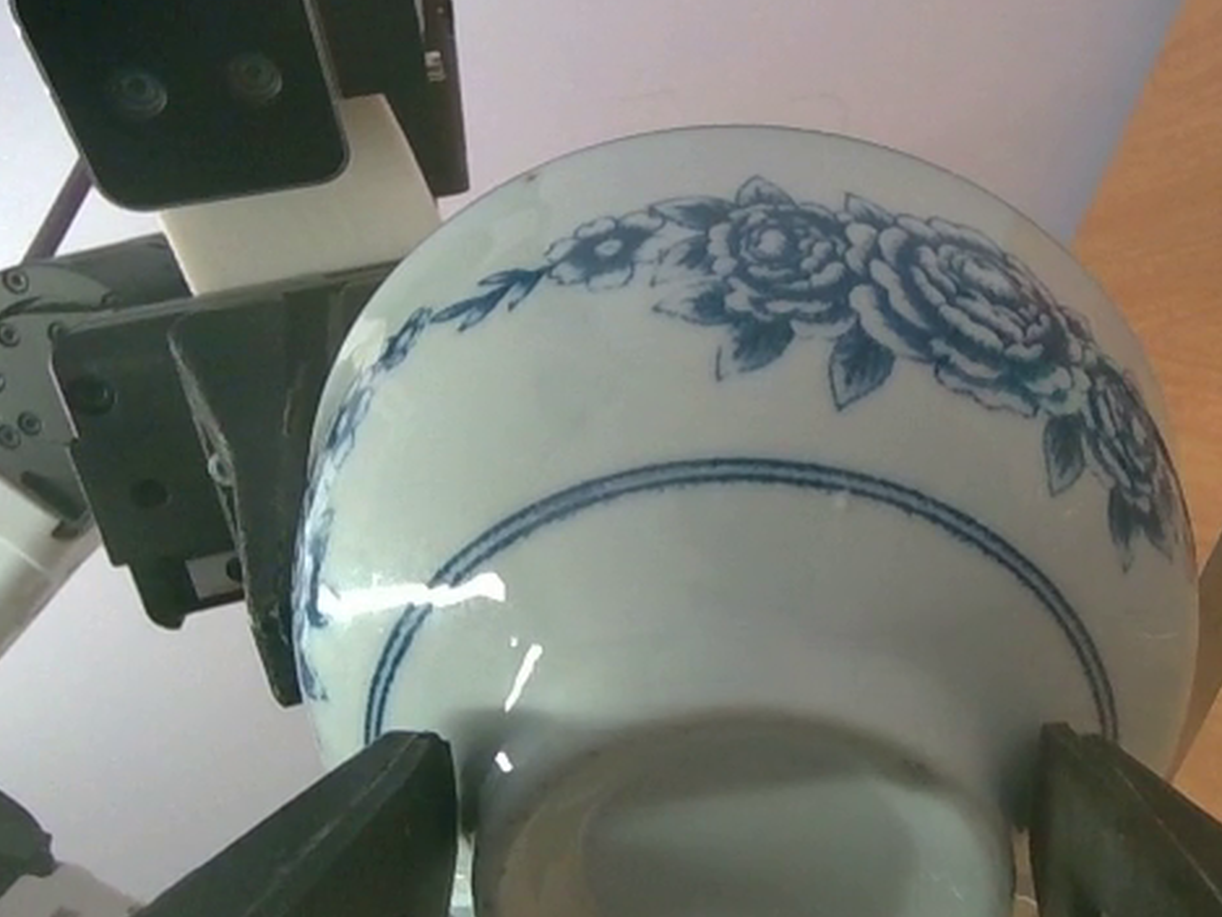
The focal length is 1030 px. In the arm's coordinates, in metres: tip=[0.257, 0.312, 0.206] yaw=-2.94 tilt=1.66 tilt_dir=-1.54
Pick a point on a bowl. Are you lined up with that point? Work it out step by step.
Bowl: pixel (749, 412)
Spot straight below the gripper: (752, 795)
Error right in the picture ≈ 0.032 m
Error up in the picture ≈ 0.003 m
Picture right, in the arm's axes = (cos(yaw), sin(yaw)) = (cos(-2.94), sin(-2.94)) = (-0.980, -0.200)
Picture up, in the arm's axes = (-sin(yaw), cos(yaw)) = (0.200, -0.980)
Move = error right × picture right + error up × picture up = 0.032 × (-0.980, -0.200) + 0.003 × (0.200, -0.980) = (-0.031, -0.009) m
New position = tip + move = (0.257, 0.312) + (-0.031, -0.009) = (0.226, 0.303) m
Length of the move = √((-0.031)² + (-0.009)²) = 0.032 m
Lined up (within 0.02 m)? 0.032 ≥ 0.02, so no
